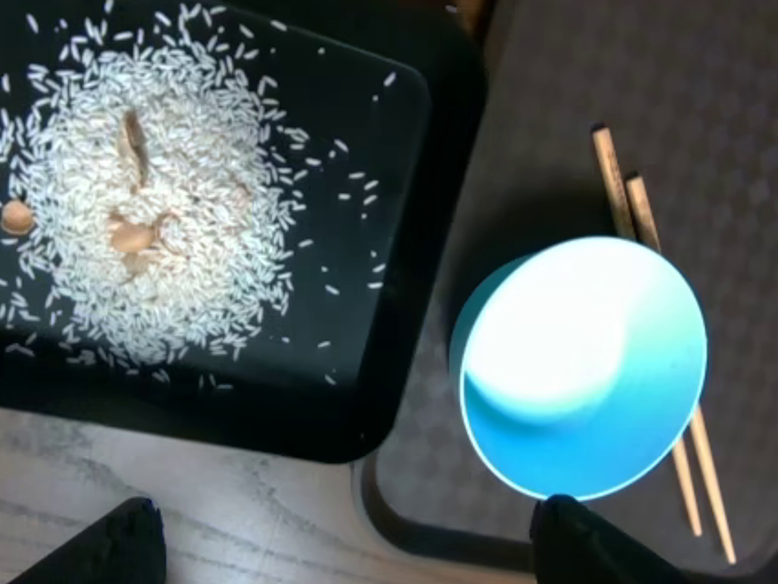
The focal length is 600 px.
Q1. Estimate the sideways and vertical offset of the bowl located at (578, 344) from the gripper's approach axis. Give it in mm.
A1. 121 millimetres right, 73 millimetres down.

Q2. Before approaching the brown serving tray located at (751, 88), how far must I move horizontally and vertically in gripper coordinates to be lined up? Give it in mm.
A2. 210 millimetres right, 46 millimetres up.

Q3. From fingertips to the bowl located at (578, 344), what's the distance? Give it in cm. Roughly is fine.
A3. 24 centimetres.

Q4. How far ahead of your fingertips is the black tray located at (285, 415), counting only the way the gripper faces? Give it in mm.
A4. 163 millimetres.

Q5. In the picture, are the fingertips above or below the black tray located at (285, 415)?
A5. Below.

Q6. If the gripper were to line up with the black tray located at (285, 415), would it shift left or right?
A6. Left.

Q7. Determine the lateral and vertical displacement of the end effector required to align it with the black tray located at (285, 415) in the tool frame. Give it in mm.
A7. 27 millimetres left, 94 millimetres down.

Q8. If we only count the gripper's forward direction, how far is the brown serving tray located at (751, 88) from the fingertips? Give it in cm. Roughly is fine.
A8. 25 centimetres.

